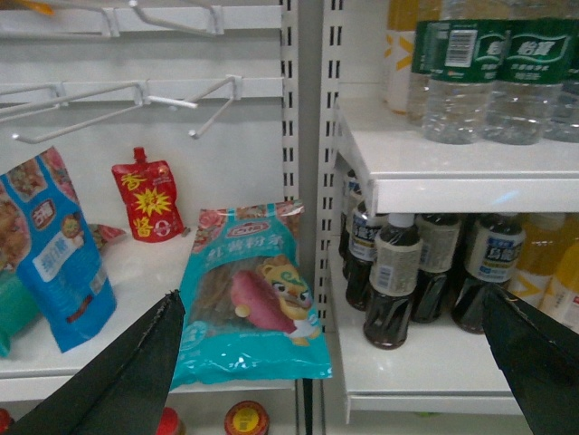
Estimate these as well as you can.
By how much should the gripper move forward to bring its tips level with the teal snack bag @ 249,294? (Unit: inches) Roughly is fine. 12
Quick one: lateral offset from the jaws to the teal snack bag @ 249,294? (Unit: inches) Roughly is fine. Positive means left. +3
